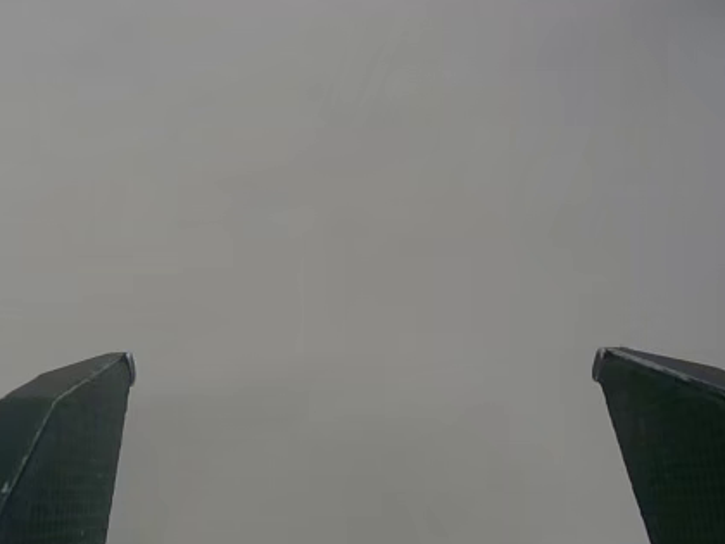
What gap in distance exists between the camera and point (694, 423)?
80mm

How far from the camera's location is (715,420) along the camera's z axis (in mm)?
77

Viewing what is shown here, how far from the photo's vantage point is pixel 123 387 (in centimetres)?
9.3

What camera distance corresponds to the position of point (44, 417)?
66 mm

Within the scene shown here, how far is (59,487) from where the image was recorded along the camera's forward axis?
0.067m

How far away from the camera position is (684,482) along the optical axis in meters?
0.082

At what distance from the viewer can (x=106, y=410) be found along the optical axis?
85 mm

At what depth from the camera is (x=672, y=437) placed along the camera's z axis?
84mm
